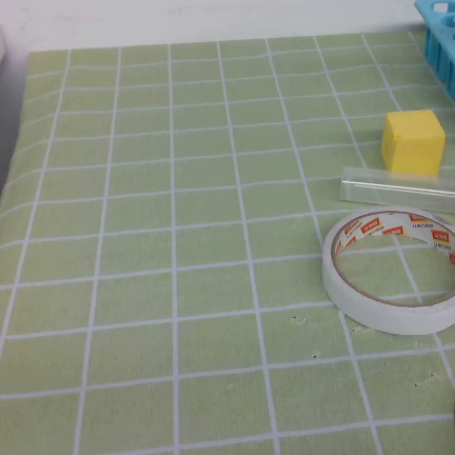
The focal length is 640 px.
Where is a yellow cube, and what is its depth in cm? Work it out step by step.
Position in the image: (414, 137)
Endpoints: (410, 172), (416, 110)
Size in pixels = √((416 - 410)² + (172 - 110)²) = 62 px
Actual size ≈ 4.6 cm
Depth = focal length × actual size / size in pixels = 640 × 4.6 / 62 = 47.5 cm
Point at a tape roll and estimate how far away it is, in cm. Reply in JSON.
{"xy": [383, 316], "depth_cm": 35.6}
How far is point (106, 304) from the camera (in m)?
0.38
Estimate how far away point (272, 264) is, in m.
0.41
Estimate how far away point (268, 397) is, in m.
0.33
